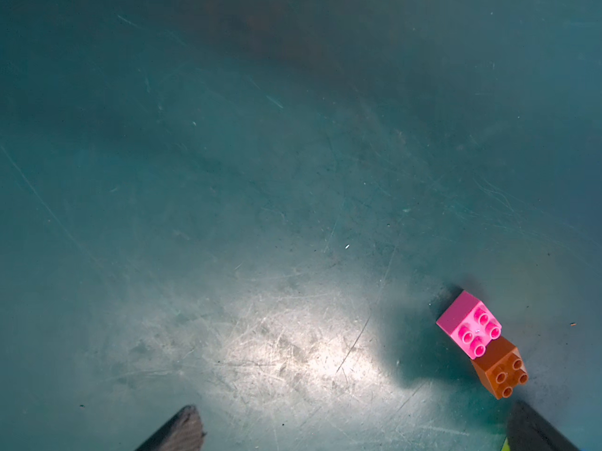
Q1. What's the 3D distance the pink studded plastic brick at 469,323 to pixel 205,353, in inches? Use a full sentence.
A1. The distance of the pink studded plastic brick at 469,323 from pixel 205,353 is about 6.8in.

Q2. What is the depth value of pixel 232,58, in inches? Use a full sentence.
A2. The z-distance from the camera to pixel 232,58 is 6.5in.

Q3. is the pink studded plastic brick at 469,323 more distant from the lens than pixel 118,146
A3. Yes.

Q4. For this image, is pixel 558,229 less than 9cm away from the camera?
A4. No.

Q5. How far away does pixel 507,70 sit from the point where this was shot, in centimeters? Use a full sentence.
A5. Measured from the camera, pixel 507,70 is 18.0cm away.

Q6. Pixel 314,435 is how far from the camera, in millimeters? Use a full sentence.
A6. Along the camera's viewing axis, pixel 314,435 is 232mm out.

